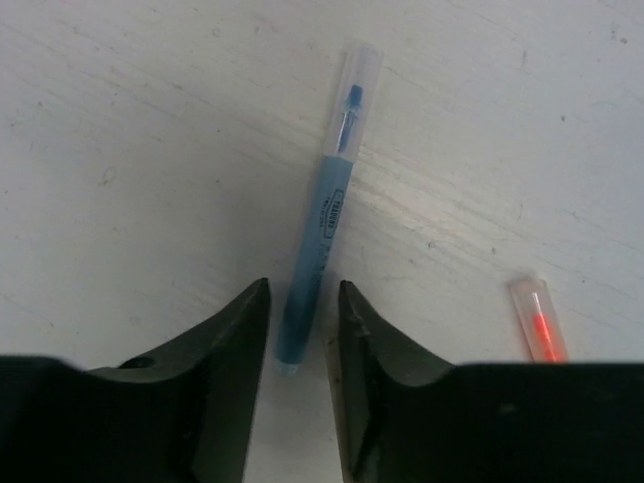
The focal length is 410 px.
> Depth of the red core at (x=538, y=323) from the viewer?
a: 4.1in b: 6.1in
b
> Measure the straight-line distance from the thin blue pen at (x=325, y=230) to the red core at (x=538, y=323).
a: 3.6in b: 1.8in c: 0.9in d: 0.4in
a
> the camera and the thin blue pen at (x=325, y=230) more than 10in apart?
a: No b: Yes
a
> Checking: how far is the point at (x=17, y=165) from my camera right now?
a: 5.6in b: 3.0in c: 10.6in d: 20.1in
a
> Where along the depth axis is the point at (x=269, y=313), counting from the camera?
a: 10.8in b: 21.2in c: 5.5in d: 2.8in
c
> What is the Euclidean distance between the point at (x=269, y=313) and the point at (x=269, y=253)?
0.9in
> Is distance camera to the point at (x=269, y=253) smaller than 2in?
a: No b: Yes
a
> Report the depth value at the point at (x=134, y=33).
a: 5.5in b: 2.1in c: 1.3in d: 3.4in
a
